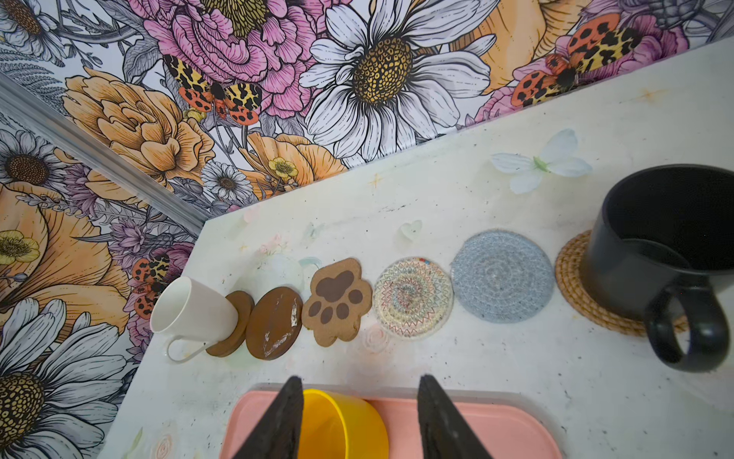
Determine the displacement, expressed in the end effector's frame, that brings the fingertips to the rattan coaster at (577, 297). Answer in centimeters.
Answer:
Right 21.9 centimeters / down 7.2 centimeters / forward 14.1 centimeters.
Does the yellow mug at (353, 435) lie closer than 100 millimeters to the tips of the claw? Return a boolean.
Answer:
False
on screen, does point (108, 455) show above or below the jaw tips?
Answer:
Below.
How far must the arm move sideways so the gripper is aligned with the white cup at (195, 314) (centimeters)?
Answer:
Left 23.4 centimeters.
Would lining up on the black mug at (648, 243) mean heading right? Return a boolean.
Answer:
True
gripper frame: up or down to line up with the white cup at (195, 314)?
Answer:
Down.
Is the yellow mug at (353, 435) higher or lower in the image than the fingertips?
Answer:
Lower.
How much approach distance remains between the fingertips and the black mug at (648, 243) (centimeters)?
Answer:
Around 14.9 centimeters.
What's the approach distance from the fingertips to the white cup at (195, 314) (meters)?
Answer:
Around 0.229 meters.
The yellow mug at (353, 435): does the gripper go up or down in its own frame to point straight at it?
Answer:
Down.
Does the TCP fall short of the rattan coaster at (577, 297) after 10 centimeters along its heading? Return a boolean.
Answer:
True
